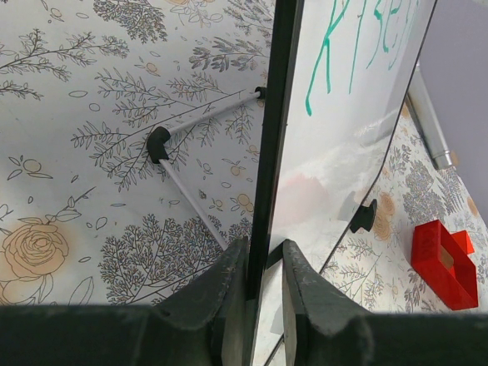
Input: Say whether the whiteboard at pixel (x=361, y=37) is less than 4.3 cm from the pincer tips.
Output: No
